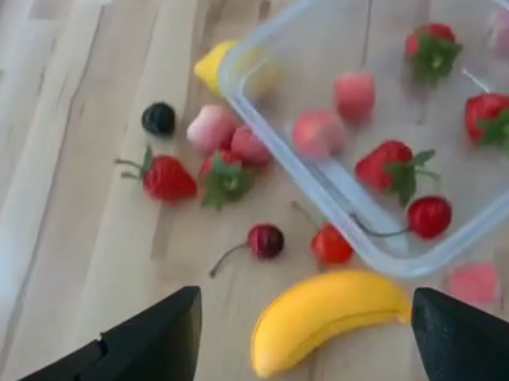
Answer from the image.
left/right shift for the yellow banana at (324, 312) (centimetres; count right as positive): 1.9
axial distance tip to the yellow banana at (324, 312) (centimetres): 10.4
